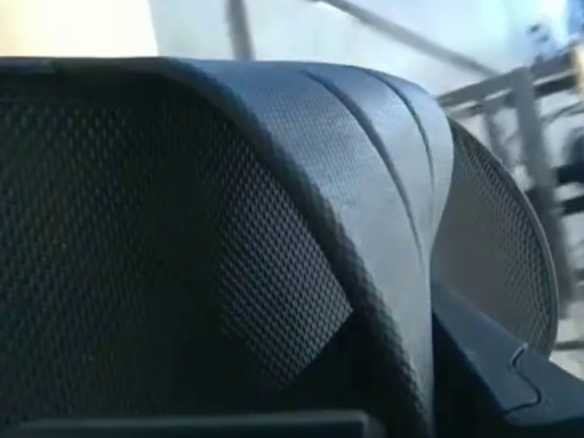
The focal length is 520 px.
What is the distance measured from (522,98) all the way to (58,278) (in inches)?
107.45

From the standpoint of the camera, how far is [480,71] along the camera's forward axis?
3.112m

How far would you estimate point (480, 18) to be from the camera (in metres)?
3.241

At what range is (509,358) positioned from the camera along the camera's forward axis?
0.223ft

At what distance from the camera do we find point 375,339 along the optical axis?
7.0 cm

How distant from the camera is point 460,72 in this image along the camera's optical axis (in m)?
2.941

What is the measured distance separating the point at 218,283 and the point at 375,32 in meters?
2.428

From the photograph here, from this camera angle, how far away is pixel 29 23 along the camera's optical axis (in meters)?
0.197

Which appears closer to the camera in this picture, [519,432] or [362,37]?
[519,432]

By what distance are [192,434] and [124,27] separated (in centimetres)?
21.9

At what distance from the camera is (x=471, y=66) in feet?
10.023

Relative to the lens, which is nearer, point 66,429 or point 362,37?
point 66,429

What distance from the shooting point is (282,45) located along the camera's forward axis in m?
1.840

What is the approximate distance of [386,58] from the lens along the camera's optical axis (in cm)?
237.6

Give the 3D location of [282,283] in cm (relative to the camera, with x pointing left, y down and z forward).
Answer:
(0.2, 1.4, 11.2)

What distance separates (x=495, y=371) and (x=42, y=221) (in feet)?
0.281

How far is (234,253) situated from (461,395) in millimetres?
57

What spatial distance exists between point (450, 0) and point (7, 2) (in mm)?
3178

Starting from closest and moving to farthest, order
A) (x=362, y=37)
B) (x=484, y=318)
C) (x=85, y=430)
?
(x=85, y=430), (x=484, y=318), (x=362, y=37)

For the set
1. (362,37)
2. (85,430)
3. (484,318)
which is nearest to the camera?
(85,430)

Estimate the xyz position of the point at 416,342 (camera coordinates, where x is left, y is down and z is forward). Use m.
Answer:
(-0.018, 0.018, 0.072)

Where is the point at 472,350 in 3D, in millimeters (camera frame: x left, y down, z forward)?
(-26, 19, 72)
